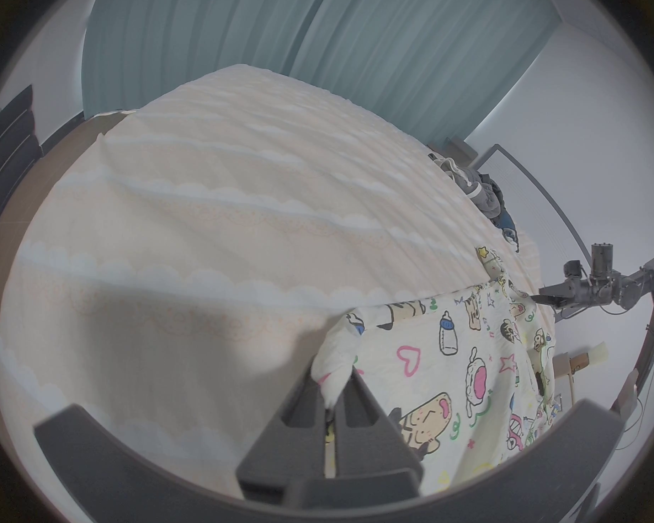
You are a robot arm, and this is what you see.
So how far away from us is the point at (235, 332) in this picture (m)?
That's 0.078 meters.
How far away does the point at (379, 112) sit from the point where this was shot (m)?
1.104 meters.
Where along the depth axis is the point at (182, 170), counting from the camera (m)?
Maybe 0.116 meters.
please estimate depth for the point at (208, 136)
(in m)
0.152 meters or so.
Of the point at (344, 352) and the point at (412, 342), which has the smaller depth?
It looks like the point at (344, 352) is nearer.
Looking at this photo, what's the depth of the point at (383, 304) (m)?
It's roughly 0.125 meters from the lens.
